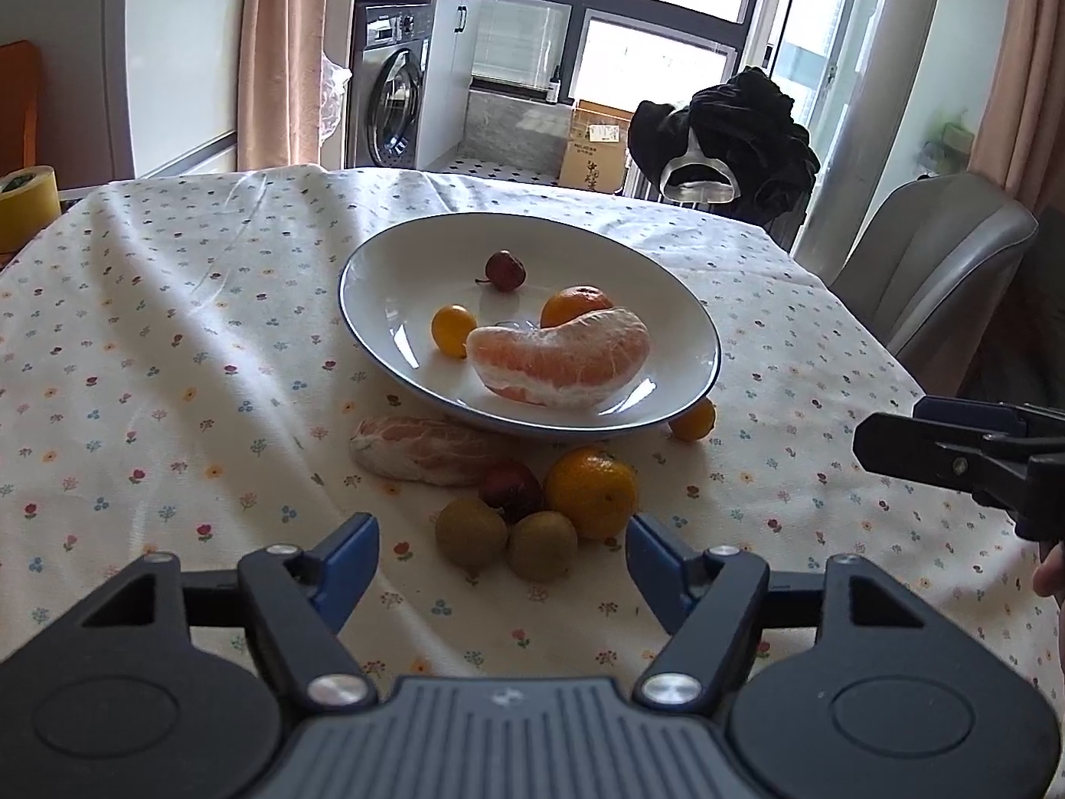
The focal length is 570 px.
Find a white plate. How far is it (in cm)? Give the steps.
Pixel: (374, 245)
Endpoints: (338, 290), (720, 364)
Span in the image = sqrt((720 - 338)^2 + (364 - 290)^2) = 389 px
Physical span: about 19.8 cm
Depth = focal length * physical span / span in the image = 570 * 19.8 / 389 = 29.0 cm
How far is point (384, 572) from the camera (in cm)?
20.3
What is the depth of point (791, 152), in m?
1.062
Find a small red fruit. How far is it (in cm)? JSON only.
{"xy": [506, 270], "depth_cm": 34.4}
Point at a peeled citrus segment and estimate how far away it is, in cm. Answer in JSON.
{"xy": [558, 356], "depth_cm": 26.9}
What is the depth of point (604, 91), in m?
2.554
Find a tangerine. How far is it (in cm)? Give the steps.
Pixel: (590, 490)
Endpoints: (568, 518), (621, 461)
Span in the image = sqrt((621 - 568)^2 + (518 - 461)^2) = 78 px
Physical span: about 3.0 cm
Depth = focal length * physical span / span in the image = 570 * 3.0 / 78 = 21.9 cm
